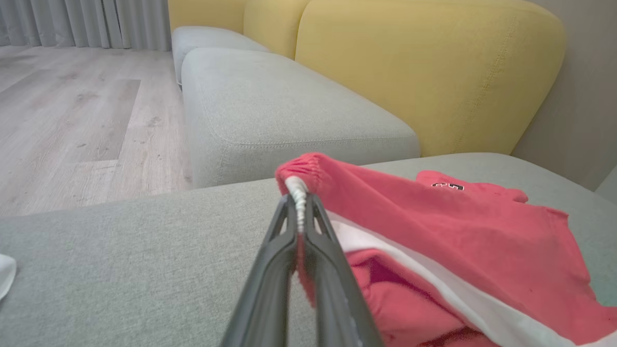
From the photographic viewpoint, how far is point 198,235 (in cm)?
22.1

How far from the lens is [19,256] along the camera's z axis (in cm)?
17.6

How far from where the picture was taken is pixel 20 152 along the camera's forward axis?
0.885 meters

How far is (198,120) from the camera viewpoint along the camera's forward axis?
607 millimetres

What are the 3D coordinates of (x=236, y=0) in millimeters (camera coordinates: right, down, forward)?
(-653, -1574, 2293)

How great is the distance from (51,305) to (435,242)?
0.235 m

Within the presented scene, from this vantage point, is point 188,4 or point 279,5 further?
point 188,4

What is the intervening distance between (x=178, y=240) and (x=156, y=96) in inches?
67.95

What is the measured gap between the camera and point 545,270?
20.5 cm

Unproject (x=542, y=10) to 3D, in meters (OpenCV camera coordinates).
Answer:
(0.553, -0.387, 0.596)

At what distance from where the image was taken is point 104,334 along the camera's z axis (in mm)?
139

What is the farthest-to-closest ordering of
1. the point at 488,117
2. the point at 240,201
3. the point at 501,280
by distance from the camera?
the point at 488,117
the point at 240,201
the point at 501,280

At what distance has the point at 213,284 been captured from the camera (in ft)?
0.584

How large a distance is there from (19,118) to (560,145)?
2146mm

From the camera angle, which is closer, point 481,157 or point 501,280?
point 501,280

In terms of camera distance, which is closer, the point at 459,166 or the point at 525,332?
the point at 525,332

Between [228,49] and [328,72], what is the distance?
487 millimetres

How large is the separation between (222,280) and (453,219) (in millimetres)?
175

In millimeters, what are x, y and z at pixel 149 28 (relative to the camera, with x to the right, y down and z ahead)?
(-1790, -1643, 2789)

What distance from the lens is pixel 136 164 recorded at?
94.0cm

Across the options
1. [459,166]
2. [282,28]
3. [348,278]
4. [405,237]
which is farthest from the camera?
[282,28]

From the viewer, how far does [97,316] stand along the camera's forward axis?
0.147 m
